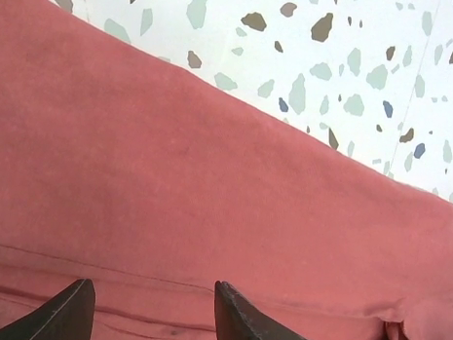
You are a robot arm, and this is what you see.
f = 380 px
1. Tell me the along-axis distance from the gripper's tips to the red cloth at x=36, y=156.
About 75 millimetres
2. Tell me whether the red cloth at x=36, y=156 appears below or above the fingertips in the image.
Above
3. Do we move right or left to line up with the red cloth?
Left
